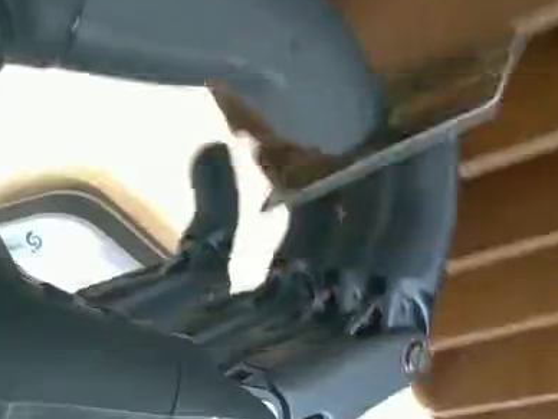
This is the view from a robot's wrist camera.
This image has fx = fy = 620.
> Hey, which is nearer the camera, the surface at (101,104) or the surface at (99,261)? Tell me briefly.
the surface at (101,104)
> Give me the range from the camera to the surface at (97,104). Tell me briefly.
Maybe 303mm.
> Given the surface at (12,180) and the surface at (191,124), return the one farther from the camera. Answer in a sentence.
My answer is the surface at (12,180).
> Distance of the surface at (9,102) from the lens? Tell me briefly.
Depth: 310mm.
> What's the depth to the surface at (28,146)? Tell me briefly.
Maybe 330mm.
